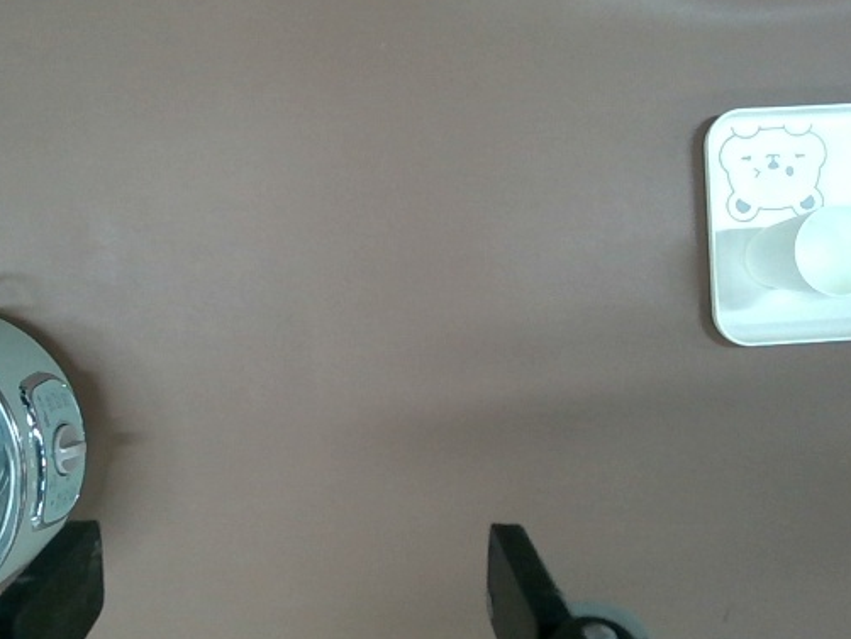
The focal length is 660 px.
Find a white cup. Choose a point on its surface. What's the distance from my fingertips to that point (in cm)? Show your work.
Where the fingertips would meet: at (294, 559), depth ≈ 16.4 cm
White cup: at (817, 251), depth ≈ 53.0 cm
Ahead = object depth − fingertip depth = 53.0 − 16.4 = 36.6 cm
Right of the fingertips ≈ 40.3 cm
Down from the fingertips ≈ -11.0 cm
Total distance = √(ahead² + right² + down²) = √(36.6² + 40.3² + (-11.0)²) = 55.5 cm
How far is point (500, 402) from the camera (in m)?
0.62
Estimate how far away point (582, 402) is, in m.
0.62
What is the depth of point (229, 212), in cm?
61.1
